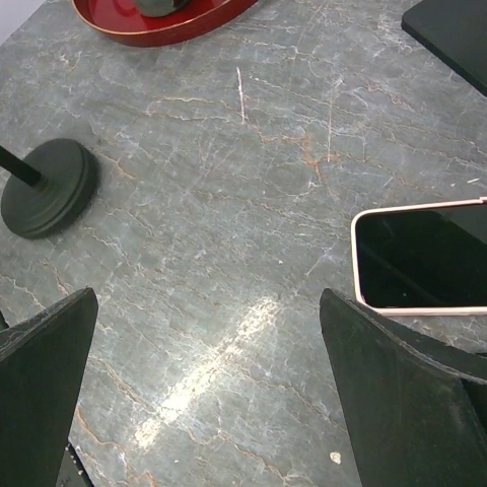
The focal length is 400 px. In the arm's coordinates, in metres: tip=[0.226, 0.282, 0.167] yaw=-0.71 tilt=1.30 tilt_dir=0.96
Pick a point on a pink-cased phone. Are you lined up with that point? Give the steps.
Pink-cased phone: pixel (470, 309)
Going straight down, the gripper lands at: (280, 355)
Offset right in the picture ≈ 0.122 m
Offset up in the picture ≈ 0.018 m
Picture right, in the arm's axes = (cos(yaw), sin(yaw)) = (cos(-0.71), sin(-0.71)) = (0.758, -0.652)
Picture up, in the arm's axes = (-sin(yaw), cos(yaw)) = (0.652, 0.758)
Move = offset right × picture right + offset up × picture up = 0.122 × (0.758, -0.652) + 0.018 × (0.652, 0.758) = (0.104, -0.066) m
New position = tip + move = (0.226, 0.282) + (0.104, -0.066) = (0.330, 0.216) m
Length of the move = √(0.104² + (-0.066)²) = 0.123 m
Lined up (within 0.02 m)? 0.123 ≥ 0.02, so no
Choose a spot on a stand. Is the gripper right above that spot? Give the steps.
Stand: pixel (485, 40)
Going straight down, the gripper lands at: (280, 355)
Offset right in the picture ≈ 0.181 m
Offset up in the picture ≈ 0.224 m
Picture right, in the arm's axes = (cos(yaw), sin(yaw)) = (cos(-0.71), sin(-0.71)) = (0.758, -0.652)
Picture up, in the arm's axes = (-sin(yaw), cos(yaw)) = (0.652, 0.758)
Move = offset right × picture right + offset up × picture up = 0.181 × (0.758, -0.652) + 0.224 × (0.652, 0.758) = (0.283, 0.052) m
New position = tip + move = (0.226, 0.282) + (0.283, 0.052) = (0.509, 0.334) m
Length of the move = √(0.283² + 0.052²) = 0.288 m
Lined up (within 0.02 m)? 0.288 ≥ 0.02, so no
